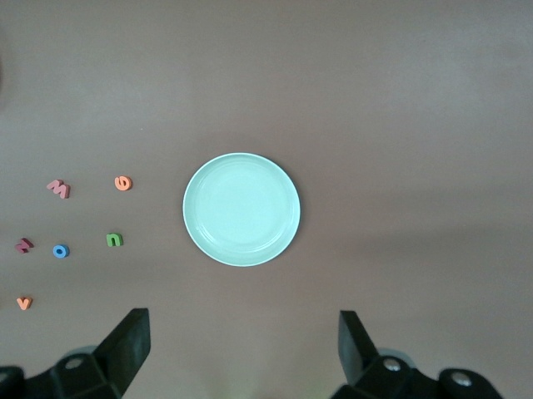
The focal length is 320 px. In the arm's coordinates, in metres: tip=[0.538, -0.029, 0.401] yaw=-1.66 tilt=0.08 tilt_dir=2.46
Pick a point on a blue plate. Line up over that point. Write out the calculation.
Blue plate: at (241, 203)
Spot straight below the gripper: (270, 193)
Offset right in the picture ≈ -0.051 m
Offset up in the picture ≈ -0.018 m
Picture right, in the arm's axes = (cos(yaw), sin(yaw)) = (cos(-1.66), sin(-1.66)) = (-0.089, -0.996)
Picture up, in the arm's axes = (-sin(yaw), cos(yaw)) = (0.996, -0.089)
Move = offset right * picture right + offset up * picture up = -0.051 * (-0.089, -0.996) + (-0.018) * (0.996, -0.089) = (-0.013, 0.052) m
Goal = tip + move = (0.538, -0.029) + (-0.013, 0.052) = (0.525, 0.023) m
Length of the move = sqrt((-0.013)^2 + 0.052^2) = 0.054 m
Already lined up (within 0.02 m)? 0.054 >= 0.02, so no
